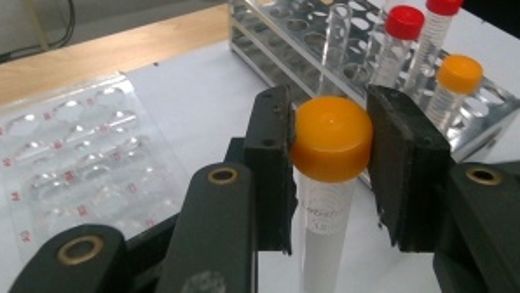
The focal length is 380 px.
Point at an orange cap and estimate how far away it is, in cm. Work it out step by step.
Pixel: (459, 72)
Edges: (442, 66), (479, 82)
Span in pixels = √((479 − 442)² + (82 − 66)²) = 40 px
Actual span ≈ 2.0 cm
Distance from the camera = focal length × actual span / span in pixels = 380 × 2.0 / 40 = 19.0 cm
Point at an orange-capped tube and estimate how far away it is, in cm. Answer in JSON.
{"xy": [332, 147], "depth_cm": 8.6}
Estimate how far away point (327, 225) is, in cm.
10.3
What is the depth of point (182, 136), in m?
0.309
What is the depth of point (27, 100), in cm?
22.3
